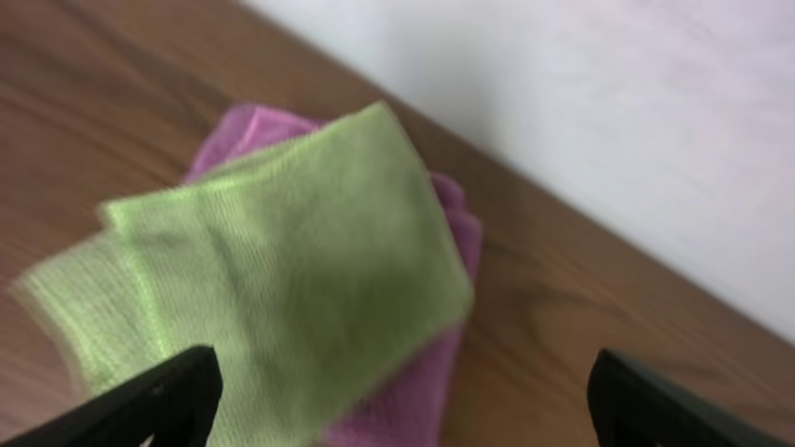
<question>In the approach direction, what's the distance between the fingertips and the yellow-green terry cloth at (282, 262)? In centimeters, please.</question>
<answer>7.5 cm</answer>
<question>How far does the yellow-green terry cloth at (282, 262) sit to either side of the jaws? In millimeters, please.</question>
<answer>Left by 49 mm</answer>
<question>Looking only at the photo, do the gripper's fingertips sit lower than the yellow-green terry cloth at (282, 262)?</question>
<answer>Yes</answer>
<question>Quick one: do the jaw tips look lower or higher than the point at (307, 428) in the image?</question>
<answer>Higher</answer>
